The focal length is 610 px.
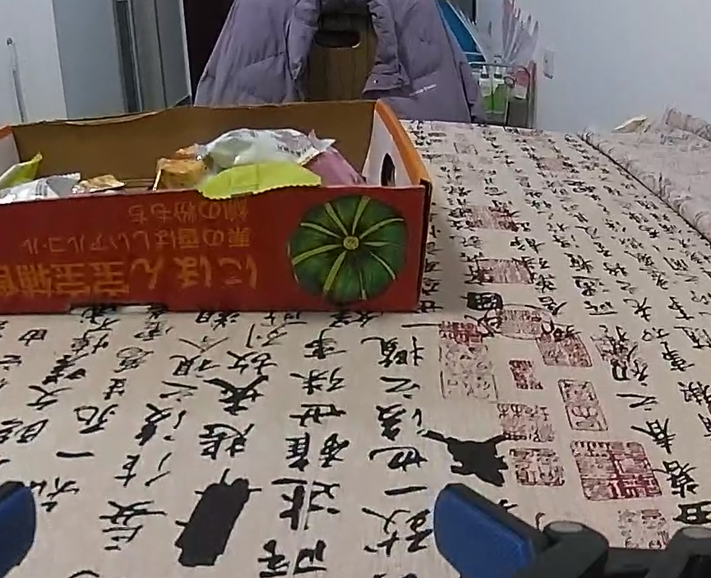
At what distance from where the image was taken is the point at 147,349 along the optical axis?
0.285 metres

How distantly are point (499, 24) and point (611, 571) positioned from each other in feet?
8.748

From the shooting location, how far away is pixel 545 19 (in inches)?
71.42

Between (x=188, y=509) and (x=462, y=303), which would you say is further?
(x=462, y=303)

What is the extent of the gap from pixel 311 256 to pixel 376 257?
33mm

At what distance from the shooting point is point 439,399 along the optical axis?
0.258m

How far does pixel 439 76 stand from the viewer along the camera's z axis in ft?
3.999

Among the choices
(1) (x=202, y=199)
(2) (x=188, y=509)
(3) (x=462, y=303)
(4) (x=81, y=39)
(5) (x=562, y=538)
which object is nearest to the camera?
(5) (x=562, y=538)

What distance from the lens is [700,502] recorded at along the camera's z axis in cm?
20.3

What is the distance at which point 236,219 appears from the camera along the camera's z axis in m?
0.289

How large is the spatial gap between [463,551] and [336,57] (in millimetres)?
1235

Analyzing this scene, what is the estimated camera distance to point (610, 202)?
1.646 feet

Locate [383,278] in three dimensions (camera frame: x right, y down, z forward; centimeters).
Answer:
(1.4, -0.5, 31.1)

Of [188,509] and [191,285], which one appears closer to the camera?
[188,509]

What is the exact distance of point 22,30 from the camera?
239.0cm

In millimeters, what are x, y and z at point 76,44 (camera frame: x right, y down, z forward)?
(-1327, -1256, 2652)

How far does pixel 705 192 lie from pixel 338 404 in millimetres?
494
